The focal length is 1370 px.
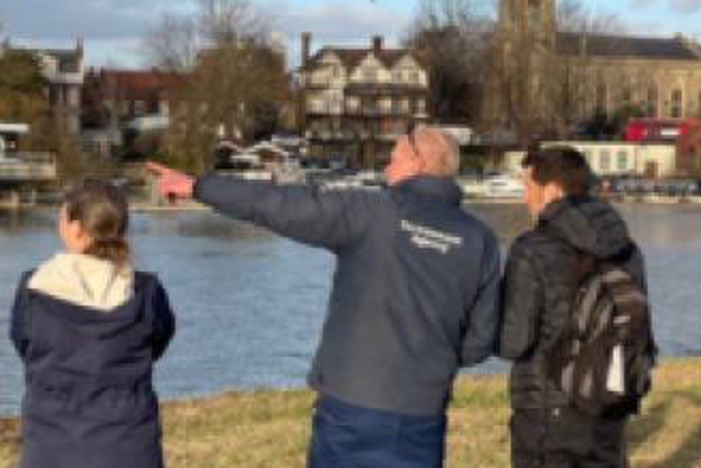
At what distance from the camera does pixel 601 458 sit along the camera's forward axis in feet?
17.9

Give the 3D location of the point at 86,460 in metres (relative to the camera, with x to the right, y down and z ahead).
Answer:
(-0.94, 0.81, 4.95)

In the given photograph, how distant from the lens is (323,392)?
17.3 feet

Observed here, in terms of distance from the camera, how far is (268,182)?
17.3ft

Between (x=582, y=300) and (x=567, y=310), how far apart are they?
2.8 inches

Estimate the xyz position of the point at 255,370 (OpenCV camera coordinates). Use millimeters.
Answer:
(-1706, 2465, 24891)

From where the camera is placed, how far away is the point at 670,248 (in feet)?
190

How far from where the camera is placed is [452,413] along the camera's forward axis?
524 inches

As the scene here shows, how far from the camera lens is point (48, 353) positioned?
498 cm

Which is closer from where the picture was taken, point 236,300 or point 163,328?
point 163,328

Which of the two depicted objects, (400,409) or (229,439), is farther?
(229,439)

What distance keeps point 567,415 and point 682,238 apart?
61319 mm

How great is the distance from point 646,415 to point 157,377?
1245cm

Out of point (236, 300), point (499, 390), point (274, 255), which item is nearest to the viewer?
point (499, 390)

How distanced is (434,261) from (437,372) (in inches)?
16.7

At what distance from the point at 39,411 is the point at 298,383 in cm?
1830

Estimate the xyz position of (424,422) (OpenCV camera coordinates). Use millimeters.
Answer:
(282, 717, 5237)

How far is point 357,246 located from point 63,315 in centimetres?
112

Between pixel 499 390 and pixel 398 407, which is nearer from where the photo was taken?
pixel 398 407

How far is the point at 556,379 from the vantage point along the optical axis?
5.38 meters

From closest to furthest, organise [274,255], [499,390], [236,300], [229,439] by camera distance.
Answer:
[229,439], [499,390], [236,300], [274,255]

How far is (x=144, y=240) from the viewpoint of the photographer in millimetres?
60739

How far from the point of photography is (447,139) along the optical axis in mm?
5349
